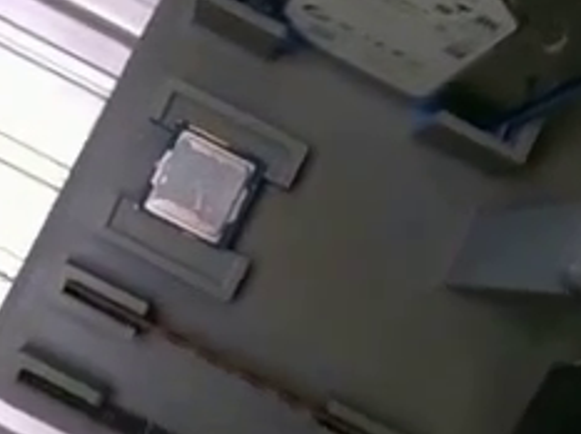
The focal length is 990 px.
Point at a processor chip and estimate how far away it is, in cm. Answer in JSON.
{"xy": [203, 185], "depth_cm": 36.0}
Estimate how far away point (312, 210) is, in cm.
37.2
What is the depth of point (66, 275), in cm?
34.9
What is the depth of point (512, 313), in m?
0.374
